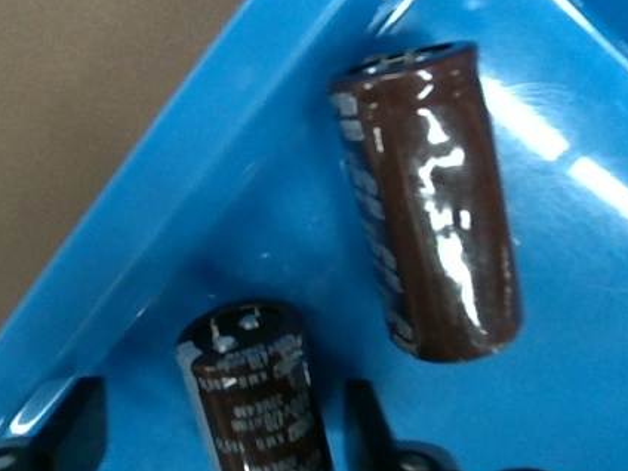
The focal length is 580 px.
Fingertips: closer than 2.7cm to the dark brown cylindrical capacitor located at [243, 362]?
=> No
